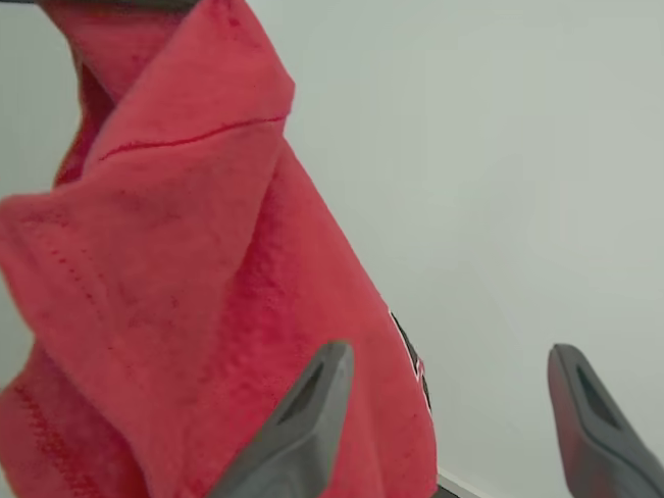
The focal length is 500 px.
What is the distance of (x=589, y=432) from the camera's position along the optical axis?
0.225 ft

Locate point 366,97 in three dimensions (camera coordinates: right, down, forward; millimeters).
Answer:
(59, -245, 863)

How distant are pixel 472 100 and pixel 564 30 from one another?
152 mm

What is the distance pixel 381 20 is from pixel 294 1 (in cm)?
20.2

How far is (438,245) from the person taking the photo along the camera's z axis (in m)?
0.780

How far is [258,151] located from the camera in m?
0.155

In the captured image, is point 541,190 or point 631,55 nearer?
point 631,55

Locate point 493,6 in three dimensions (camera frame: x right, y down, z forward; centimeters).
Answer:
(21.6, -32.9, 68.9)

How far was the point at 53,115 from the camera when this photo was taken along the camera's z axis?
0.797 meters

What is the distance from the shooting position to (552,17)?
63.1 centimetres

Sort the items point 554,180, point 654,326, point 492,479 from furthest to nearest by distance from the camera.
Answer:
point 492,479, point 554,180, point 654,326

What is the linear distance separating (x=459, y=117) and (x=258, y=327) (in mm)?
648

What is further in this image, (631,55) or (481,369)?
(481,369)

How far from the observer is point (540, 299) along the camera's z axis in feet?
2.152

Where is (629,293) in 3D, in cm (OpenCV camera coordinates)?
(37.2, 5.0, 56.5)

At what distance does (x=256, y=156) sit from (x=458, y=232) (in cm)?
63.1

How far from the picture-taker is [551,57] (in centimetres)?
63.2

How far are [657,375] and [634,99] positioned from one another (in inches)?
13.52

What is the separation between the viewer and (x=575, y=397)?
7.7cm

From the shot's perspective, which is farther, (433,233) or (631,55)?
(433,233)

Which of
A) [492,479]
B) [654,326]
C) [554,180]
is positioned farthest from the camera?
[492,479]

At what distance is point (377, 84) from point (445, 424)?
1.856 ft

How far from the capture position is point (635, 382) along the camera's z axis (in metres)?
0.560
